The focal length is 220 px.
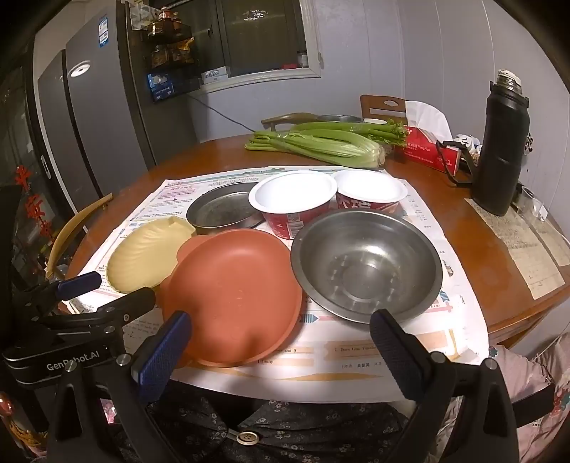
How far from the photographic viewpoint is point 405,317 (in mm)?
137

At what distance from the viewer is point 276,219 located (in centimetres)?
24.5

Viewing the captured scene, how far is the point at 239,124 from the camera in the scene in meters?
1.367

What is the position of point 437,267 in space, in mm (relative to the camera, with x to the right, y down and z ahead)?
(144, 18, 165)

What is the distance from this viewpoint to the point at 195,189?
1.429 ft

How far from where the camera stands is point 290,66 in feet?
3.527

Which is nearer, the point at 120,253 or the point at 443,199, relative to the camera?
the point at 120,253

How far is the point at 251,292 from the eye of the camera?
0.214 metres

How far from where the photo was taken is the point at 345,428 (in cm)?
19.2

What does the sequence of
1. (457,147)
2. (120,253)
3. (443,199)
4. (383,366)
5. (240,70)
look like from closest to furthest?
(383,366)
(120,253)
(443,199)
(457,147)
(240,70)

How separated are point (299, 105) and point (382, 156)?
1173 mm

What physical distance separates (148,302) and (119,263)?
0.181m

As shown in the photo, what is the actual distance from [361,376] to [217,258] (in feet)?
0.630

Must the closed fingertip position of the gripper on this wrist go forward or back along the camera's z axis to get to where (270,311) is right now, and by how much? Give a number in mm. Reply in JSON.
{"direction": "forward", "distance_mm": 65}

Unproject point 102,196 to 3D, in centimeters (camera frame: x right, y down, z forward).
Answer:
(-115.4, -33.5, 100.9)

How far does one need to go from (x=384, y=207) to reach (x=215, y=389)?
260 mm

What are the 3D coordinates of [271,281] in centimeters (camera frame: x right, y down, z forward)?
(-1.2, 3.2, 21.6)

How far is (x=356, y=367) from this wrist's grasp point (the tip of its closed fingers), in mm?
88

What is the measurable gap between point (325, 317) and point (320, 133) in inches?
17.77

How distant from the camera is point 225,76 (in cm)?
110.5

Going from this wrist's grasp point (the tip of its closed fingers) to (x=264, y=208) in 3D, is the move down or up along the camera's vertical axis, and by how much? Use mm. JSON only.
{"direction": "up", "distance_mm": 81}

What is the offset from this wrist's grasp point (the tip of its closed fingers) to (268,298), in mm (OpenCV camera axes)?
(-15, 11, 76)

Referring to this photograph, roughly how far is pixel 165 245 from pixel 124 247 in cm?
7.5

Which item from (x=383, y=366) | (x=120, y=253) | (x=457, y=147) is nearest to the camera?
(x=383, y=366)

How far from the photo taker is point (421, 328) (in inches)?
6.54
